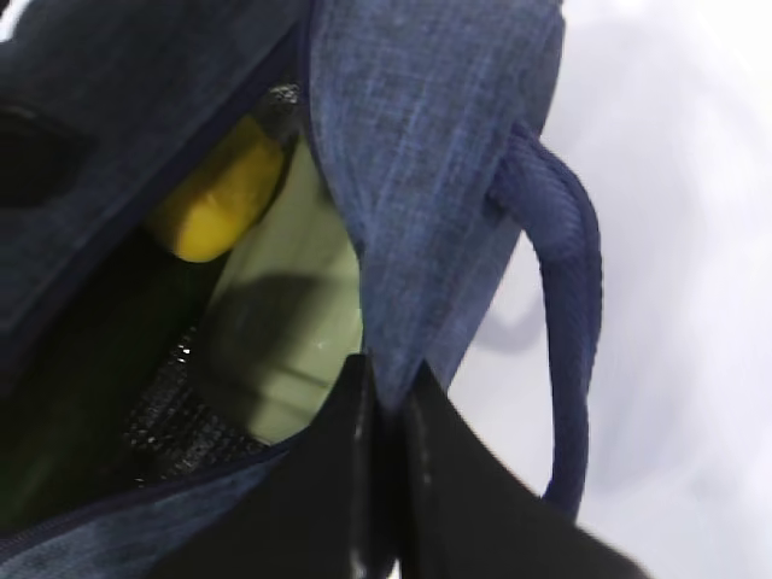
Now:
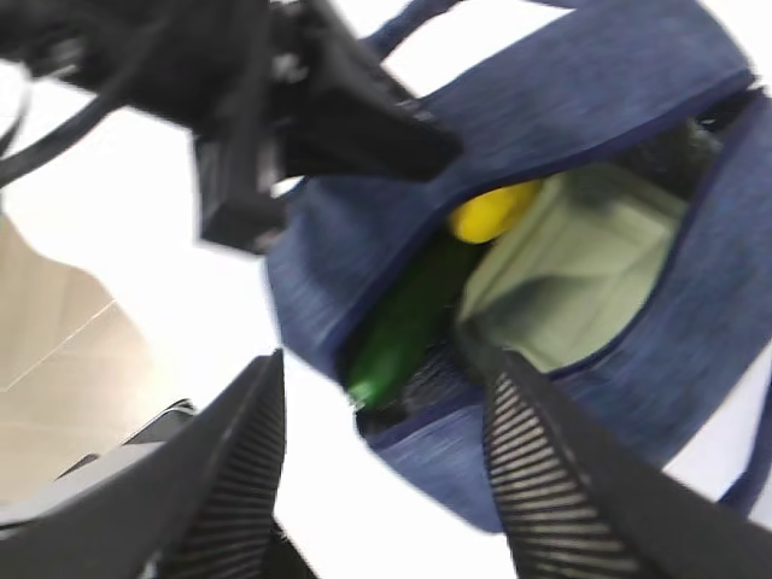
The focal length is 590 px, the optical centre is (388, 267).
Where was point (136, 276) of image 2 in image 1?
out of view
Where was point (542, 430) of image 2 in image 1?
on the gripper
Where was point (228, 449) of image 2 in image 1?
on the gripper
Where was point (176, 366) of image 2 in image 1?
out of view
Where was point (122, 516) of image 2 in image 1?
on the gripper
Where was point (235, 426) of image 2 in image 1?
on the gripper
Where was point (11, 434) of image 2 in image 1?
out of view
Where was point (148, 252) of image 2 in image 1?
out of view
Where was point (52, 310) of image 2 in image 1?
out of view
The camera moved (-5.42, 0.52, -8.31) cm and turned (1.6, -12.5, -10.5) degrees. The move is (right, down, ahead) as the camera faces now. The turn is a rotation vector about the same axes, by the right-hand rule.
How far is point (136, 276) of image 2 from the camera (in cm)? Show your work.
Match in image 1: out of view, so can't triangulate
Depth: about 42.9 cm
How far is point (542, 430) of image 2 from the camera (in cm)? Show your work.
Match in image 1: it moves with the camera, so can't triangulate
Depth: about 8.7 cm
